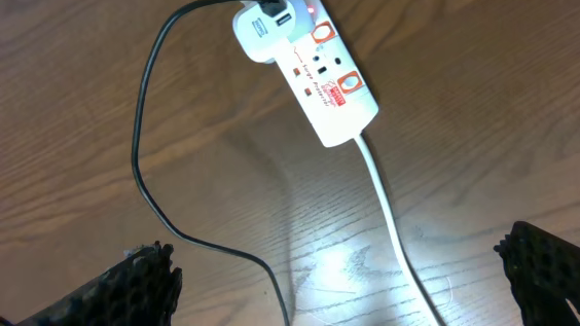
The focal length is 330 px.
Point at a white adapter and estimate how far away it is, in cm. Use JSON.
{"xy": [291, 38], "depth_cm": 29.3}
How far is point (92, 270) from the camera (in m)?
0.412
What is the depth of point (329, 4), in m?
0.334
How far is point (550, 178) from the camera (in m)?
0.332
